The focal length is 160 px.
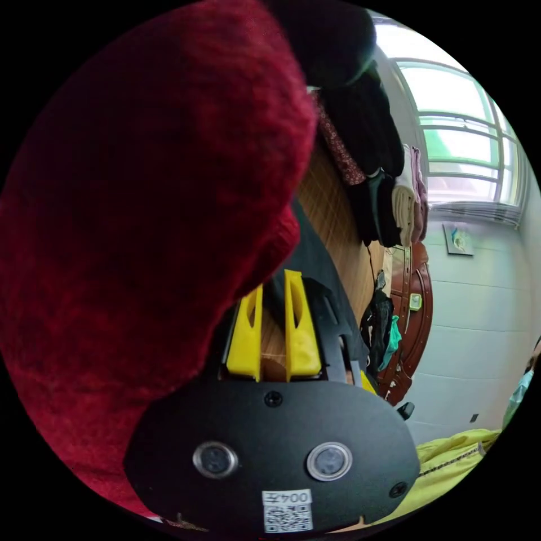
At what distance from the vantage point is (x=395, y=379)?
1.436 meters

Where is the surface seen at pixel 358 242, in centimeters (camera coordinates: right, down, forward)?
(41.6, -16.3, 70.7)

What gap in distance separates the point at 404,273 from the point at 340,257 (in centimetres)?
222.4

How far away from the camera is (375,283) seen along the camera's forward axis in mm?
1198

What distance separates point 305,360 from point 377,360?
1683 millimetres

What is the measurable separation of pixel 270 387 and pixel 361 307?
99.8 cm

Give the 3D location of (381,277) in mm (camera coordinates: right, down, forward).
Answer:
(1040, 16, 1321)

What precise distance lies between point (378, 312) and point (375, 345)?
1.050 ft

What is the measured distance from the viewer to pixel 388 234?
1.901 ft

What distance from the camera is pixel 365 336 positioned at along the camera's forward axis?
985 millimetres

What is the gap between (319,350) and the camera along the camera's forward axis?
70 mm

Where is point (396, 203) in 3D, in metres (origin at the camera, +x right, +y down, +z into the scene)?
(0.469, -0.274, 0.461)

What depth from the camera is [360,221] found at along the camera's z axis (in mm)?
625

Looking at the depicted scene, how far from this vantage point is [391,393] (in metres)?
1.368

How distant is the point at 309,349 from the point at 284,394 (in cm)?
2.8

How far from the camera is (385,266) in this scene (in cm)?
169.9

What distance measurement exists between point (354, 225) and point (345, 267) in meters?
0.232

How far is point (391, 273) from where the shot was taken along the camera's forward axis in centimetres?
195.6
